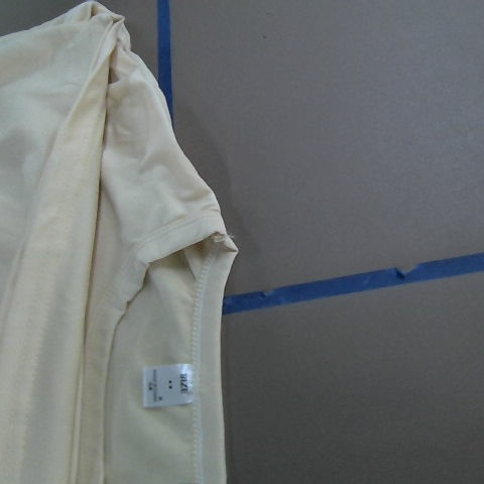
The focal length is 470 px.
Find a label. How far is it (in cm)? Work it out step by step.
Position in the image: (167, 382)
Edge pixels: (143, 387), (191, 384)
Span in pixels = √((191 − 143)² + (387 − 384)²) = 48 px
Physical span ≈ 2.6 cm
Depth = focal length × physical span ÷ span in pixels = 470 × 2.6 ÷ 48 = 25.5 cm
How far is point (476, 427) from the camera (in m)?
0.22
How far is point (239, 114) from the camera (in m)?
0.31
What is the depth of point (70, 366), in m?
0.25
